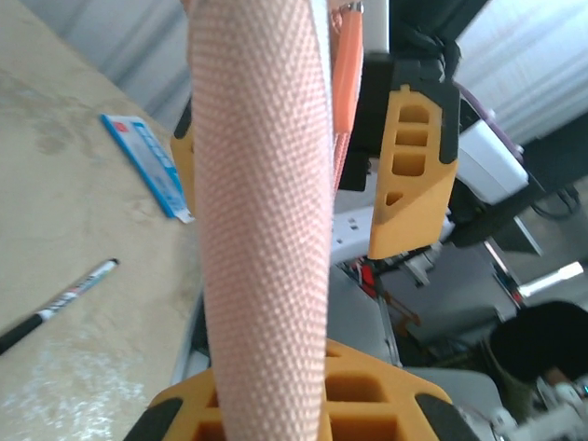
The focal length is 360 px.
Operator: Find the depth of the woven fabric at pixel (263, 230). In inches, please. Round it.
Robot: 2in
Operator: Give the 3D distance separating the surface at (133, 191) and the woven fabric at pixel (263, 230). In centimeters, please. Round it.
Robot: 49cm
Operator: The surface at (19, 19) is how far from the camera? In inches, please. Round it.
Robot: 19in
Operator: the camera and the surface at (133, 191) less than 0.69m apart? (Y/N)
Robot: Y
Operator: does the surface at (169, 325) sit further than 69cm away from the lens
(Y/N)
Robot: N
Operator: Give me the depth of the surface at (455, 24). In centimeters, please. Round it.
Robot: 23cm
